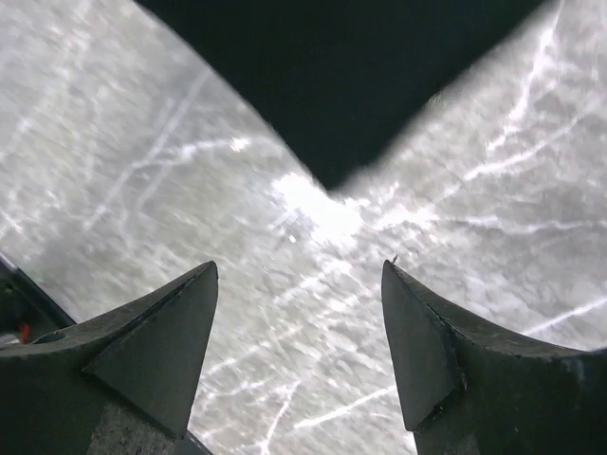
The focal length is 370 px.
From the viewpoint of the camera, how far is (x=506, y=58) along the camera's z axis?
0.219m

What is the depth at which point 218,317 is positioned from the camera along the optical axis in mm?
345

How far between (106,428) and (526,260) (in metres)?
0.242

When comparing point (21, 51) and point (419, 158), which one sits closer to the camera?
point (419, 158)

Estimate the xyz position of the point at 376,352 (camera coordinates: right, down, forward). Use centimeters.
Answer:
(5.0, 9.9, 28.9)

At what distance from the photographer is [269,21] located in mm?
272

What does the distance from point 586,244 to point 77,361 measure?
26.0 cm

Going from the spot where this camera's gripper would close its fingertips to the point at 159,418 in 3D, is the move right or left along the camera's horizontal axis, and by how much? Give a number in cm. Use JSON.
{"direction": "left", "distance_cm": 3.3}

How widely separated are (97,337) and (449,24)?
24.7cm

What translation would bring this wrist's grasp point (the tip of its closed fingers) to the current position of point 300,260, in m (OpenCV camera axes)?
(-0.003, 0.009, 0.150)

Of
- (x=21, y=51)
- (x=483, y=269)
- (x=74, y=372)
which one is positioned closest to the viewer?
(x=74, y=372)

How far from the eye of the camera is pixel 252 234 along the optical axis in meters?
0.313

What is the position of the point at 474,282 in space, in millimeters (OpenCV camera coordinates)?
(110, 39, 251)

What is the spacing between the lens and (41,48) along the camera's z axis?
0.370 meters

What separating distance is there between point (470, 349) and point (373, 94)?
21.6cm

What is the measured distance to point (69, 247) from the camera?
412mm

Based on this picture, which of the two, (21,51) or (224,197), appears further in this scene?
(21,51)

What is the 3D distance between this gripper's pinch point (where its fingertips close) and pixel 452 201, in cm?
14.3

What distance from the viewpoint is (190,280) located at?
124 millimetres

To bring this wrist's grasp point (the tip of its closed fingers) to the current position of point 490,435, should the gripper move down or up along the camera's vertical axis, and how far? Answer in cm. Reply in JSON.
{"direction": "down", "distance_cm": 1.8}

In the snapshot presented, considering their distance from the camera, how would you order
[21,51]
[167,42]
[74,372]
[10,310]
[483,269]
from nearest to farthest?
[74,372]
[483,269]
[167,42]
[21,51]
[10,310]

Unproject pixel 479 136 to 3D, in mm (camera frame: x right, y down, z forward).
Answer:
(106, -56, 233)

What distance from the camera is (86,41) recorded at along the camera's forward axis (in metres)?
0.344

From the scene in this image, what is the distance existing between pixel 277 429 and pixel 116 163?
0.971ft

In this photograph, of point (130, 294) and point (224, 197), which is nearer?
point (224, 197)

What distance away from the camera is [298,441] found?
0.337 metres

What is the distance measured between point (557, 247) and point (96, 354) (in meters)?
0.250
